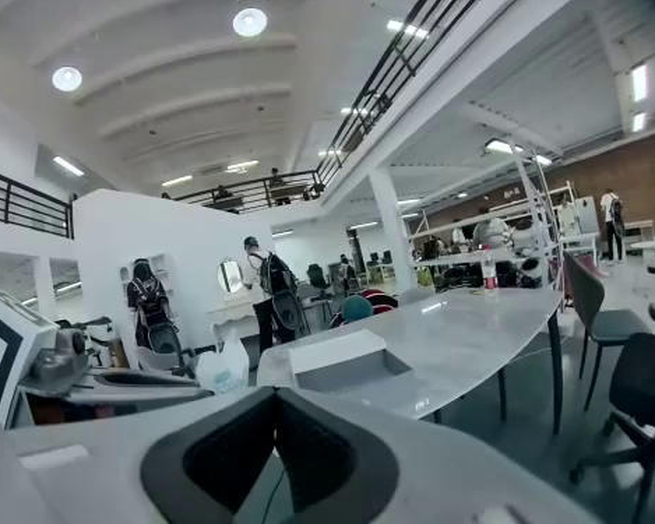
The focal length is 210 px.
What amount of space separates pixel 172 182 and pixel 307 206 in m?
5.449

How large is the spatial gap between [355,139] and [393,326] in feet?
14.925

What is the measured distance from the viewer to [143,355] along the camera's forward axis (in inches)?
36.88

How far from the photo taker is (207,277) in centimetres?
319.8

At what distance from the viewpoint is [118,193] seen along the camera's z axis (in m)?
2.739

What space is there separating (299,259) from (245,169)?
452.0cm

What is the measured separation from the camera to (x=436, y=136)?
10.735 feet

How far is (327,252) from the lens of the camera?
21.143 feet

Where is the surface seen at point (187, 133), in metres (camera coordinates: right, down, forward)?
(-4.028, -4.122, 5.130)

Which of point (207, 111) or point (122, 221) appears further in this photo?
point (207, 111)

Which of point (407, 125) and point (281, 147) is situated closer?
point (407, 125)

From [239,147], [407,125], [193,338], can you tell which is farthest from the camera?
[239,147]

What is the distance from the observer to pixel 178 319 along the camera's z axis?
2.834 meters

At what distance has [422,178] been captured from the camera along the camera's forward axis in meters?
5.069

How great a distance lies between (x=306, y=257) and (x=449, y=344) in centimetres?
573.3

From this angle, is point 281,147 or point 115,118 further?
point 281,147

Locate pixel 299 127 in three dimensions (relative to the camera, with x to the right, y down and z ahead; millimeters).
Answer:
(-687, -4064, 5904)

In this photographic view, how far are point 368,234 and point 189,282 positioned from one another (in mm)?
5542

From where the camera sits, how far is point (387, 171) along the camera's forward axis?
3.518 metres

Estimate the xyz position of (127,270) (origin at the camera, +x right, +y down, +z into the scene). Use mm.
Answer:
(-3378, 59, 2625)

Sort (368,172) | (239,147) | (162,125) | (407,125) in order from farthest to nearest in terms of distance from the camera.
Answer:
1. (239,147)
2. (162,125)
3. (368,172)
4. (407,125)

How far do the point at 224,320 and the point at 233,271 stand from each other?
90.7 cm

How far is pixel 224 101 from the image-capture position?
4.691 meters
